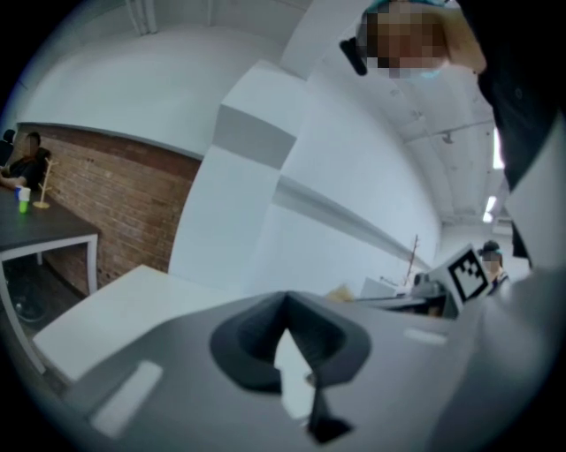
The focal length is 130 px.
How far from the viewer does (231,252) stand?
65.7cm

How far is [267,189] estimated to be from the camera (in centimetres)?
71.6

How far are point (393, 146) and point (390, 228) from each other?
1157mm

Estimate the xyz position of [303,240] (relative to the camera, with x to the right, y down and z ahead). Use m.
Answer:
(0.150, 0.115, 1.030)

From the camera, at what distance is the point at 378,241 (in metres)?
1.44

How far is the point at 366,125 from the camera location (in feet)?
3.70

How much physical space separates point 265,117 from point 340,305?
74.5 centimetres

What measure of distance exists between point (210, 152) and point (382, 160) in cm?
165.9

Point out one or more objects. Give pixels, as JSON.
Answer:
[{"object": "brick wall", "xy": [96, 191]}]

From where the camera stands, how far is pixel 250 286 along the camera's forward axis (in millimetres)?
883

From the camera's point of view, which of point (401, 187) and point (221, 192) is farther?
point (401, 187)

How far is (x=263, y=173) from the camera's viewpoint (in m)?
0.70

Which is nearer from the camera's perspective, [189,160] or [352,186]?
[189,160]

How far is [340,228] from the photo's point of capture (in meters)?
1.18

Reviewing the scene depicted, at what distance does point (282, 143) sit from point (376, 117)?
5.428ft

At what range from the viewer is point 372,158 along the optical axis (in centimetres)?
113.7

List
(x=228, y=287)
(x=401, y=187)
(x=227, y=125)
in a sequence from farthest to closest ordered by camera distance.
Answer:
(x=401, y=187)
(x=228, y=287)
(x=227, y=125)

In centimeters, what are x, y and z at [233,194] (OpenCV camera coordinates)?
(-26.6, -16.2, 65.2)
